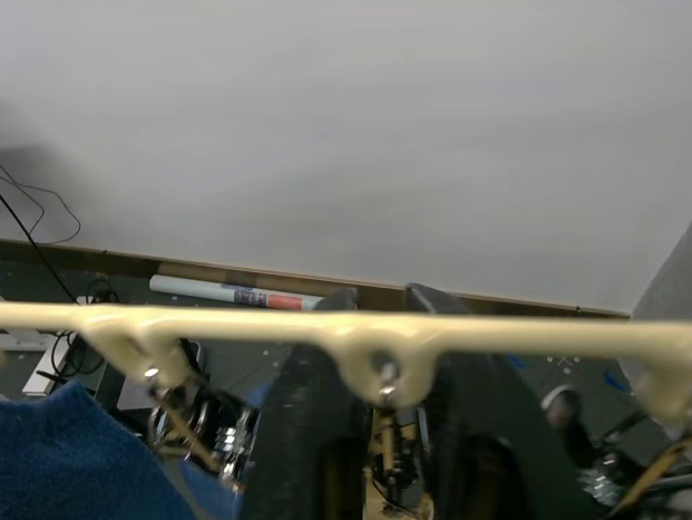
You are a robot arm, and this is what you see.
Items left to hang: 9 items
(1) How far is the point at 175,353 from where the picture was taken?
Solution: 80 millimeters
(2) How far back from the lens is the point at 65,459?
Solution: 159 millimeters
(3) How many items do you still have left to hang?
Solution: I have 9 items left to hang.
(4) Is the distance from the camera to the point at 294,297 greater than the distance to the point at 18,470?
Solution: yes
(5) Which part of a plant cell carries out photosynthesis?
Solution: The chloroplast
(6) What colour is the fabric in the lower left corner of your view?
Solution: Dark blue
(7) How far is the point at 65,391 from where the picture was taken?
Solution: 167 millimeters
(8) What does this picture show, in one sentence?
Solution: It shows a close-up of a cream-coloured bar in front of dark gripper parts, with a plain wall, a dark floor and some blue fabric around it.
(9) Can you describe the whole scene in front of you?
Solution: A pale, cream-coloured bar stretches across the view in front of dark gripper parts and metal hardware. Behind it are a plain light grey wall and a dark floor, with a long pale tube lying along the base of the wall. Blue fabric fills the lower left corner, and thin black cables hang and lie on the left side.
